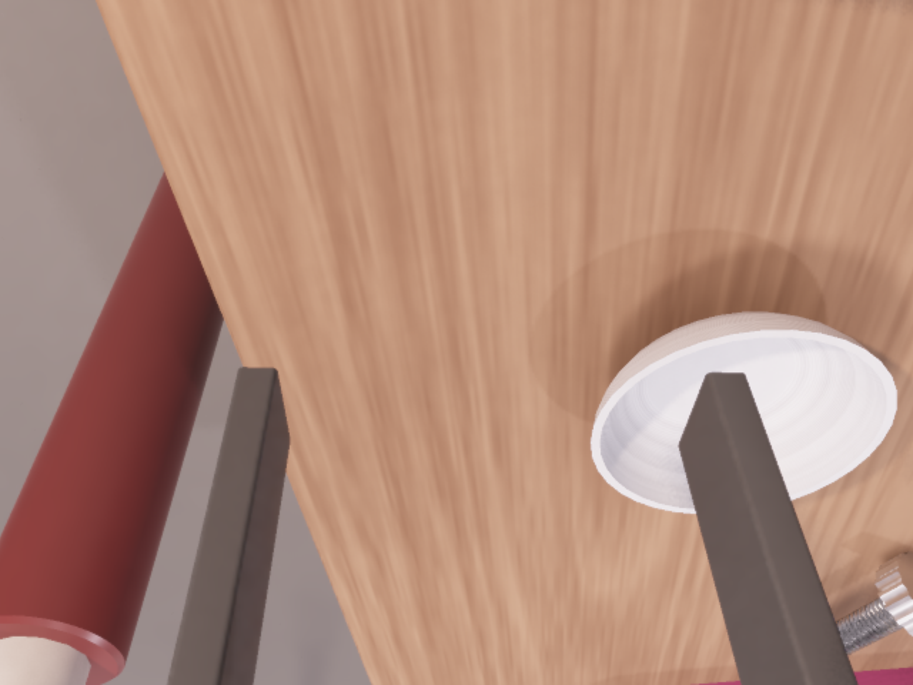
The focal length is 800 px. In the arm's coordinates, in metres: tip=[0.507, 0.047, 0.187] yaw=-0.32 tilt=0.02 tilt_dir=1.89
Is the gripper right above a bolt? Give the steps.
Bolt: pixel (908, 605)
Going straight down, the gripper lands at: (470, 58)
Offset right in the image ≈ 0.206 m
Offset up in the image ≈ -0.236 m
Image right, in the arm's axes = (cos(yaw), sin(yaw)) = (cos(-0.32), sin(-0.32)) = (0.949, -0.315)
Image up, in the arm's axes = (-sin(yaw), cos(yaw)) = (0.315, 0.949)
Move = offset right × image right + offset up × image up = 0.206 × (0.949, -0.315) + (-0.236) × (0.315, 0.949) = (0.121, -0.289) m
Target = tip + move = (0.507, 0.047) + (0.121, -0.289) = (0.628, -0.242) m
Length of the move = √(0.121² + (-0.289)²) = 0.313 m
Lined up (within 0.02 m)? 0.313 ≥ 0.02, so no
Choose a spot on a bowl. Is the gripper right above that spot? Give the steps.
Bowl: pixel (789, 386)
Going straight down, the gripper lands at: (470, 58)
Offset right in the image ≈ 0.122 m
Offset up in the image ≈ -0.121 m
Image right, in the arm's axes = (cos(yaw), sin(yaw)) = (cos(-0.32), sin(-0.32)) = (0.949, -0.315)
Image up, in the arm's axes = (-sin(yaw), cos(yaw)) = (0.315, 0.949)
Move = offset right × image right + offset up × image up = 0.122 × (0.949, -0.315) + (-0.121) × (0.315, 0.949) = (0.078, -0.153) m
Target = tip + move = (0.507, 0.047) + (0.078, -0.153) = (0.585, -0.106) m
Length of the move = √(0.078² + (-0.153)²) = 0.172 m
Lined up (within 0.02 m)? 0.172 ≥ 0.02, so no
